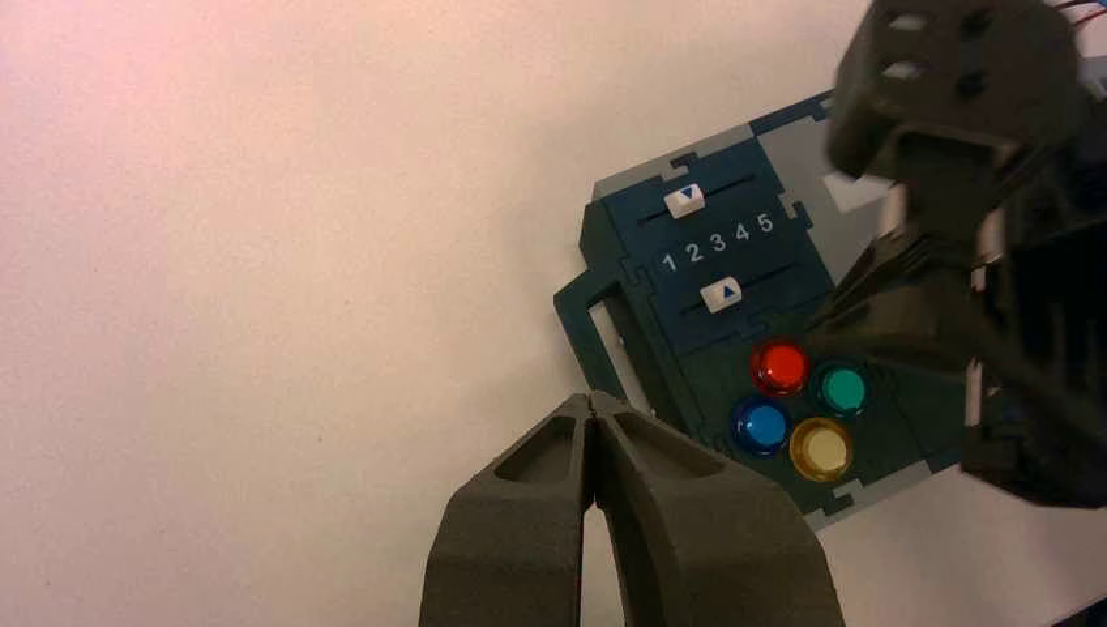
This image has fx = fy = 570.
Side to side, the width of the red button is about 29 mm.
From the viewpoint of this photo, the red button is 297 mm away.
